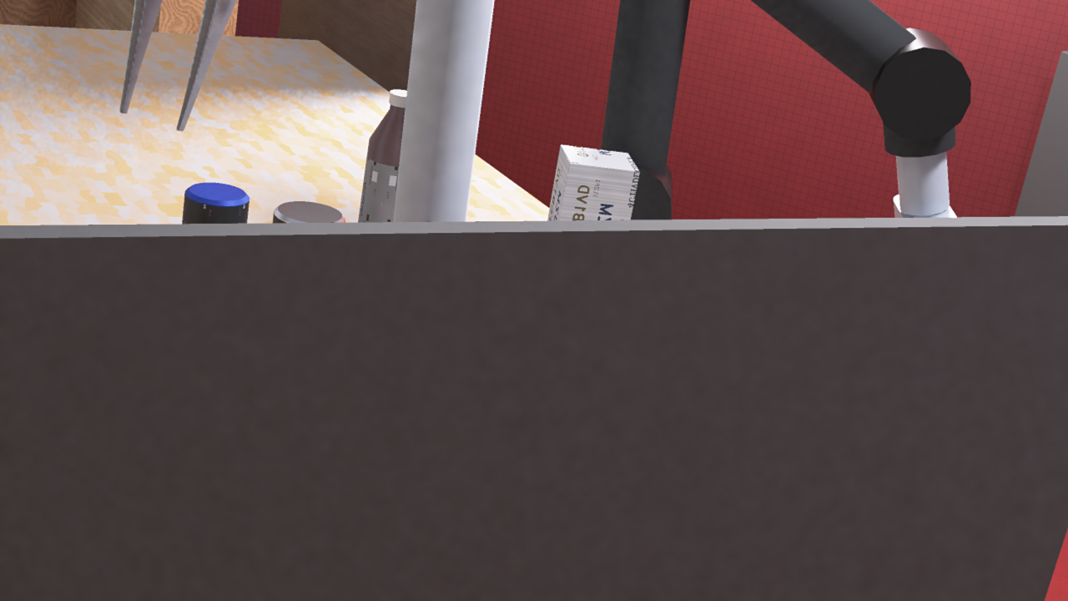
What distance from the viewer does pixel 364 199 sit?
1.881m

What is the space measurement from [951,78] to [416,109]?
57.0 cm

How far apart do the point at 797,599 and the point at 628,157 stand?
0.576m

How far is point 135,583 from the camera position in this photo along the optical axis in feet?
3.272

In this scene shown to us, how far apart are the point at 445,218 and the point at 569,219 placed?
194 mm

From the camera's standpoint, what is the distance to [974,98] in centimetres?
375.7

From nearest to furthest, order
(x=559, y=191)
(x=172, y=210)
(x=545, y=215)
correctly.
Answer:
1. (x=559, y=191)
2. (x=172, y=210)
3. (x=545, y=215)

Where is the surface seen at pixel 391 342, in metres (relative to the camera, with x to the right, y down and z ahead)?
(-0.090, 0.027, 1.016)

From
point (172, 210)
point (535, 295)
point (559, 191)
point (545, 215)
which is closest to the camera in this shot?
point (535, 295)

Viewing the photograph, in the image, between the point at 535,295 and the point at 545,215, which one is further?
the point at 545,215

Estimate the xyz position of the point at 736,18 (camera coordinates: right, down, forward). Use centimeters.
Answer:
(50.1, -69.8, 397.1)

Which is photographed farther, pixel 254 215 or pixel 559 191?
pixel 254 215

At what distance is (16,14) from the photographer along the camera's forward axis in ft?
11.103

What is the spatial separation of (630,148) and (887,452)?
0.575 metres

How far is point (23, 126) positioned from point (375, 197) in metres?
0.583

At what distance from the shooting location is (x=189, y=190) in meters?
1.638

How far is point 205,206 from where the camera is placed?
5.320 feet

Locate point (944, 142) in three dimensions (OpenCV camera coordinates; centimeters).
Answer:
(43.7, -16.8, 170.5)

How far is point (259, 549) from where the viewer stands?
1030mm

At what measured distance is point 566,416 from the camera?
1.107 meters

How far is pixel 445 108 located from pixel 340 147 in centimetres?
85.7

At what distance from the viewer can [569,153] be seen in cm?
167.7
